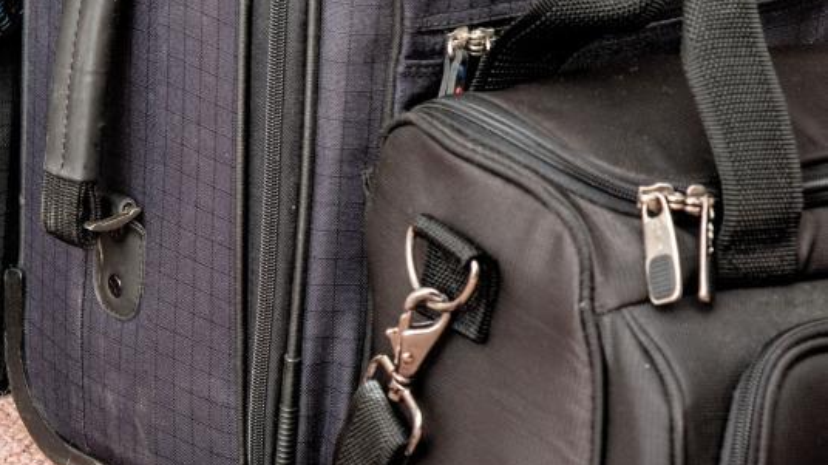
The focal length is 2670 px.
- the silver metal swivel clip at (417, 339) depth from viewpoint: 0.930 meters
